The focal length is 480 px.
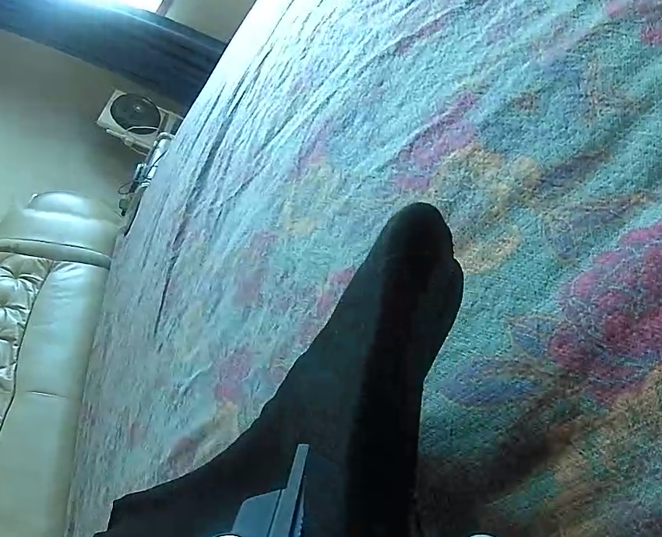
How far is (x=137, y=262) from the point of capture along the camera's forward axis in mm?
1166

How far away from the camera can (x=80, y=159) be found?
106.12 inches

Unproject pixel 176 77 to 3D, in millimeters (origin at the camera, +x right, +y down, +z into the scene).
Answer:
(-1062, -1340, 3018)

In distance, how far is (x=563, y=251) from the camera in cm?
17.3

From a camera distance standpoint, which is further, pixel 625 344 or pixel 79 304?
pixel 79 304

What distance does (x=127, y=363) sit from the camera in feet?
2.775

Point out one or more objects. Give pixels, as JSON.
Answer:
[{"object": "pants", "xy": [372, 423]}]

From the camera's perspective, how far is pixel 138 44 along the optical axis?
281.9 centimetres

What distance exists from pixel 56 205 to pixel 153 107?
4.060ft

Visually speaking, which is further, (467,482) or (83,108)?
(83,108)

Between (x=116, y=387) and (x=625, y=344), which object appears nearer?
(x=625, y=344)

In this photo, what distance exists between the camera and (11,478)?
1.188 meters

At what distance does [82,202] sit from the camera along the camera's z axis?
2.072m

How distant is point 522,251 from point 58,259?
79.76 inches

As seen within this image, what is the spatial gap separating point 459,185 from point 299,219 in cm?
17.0

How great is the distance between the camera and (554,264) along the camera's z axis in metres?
0.174

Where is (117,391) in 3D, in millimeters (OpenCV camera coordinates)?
(-428, 230, 865)

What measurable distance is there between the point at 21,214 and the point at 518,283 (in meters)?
2.327
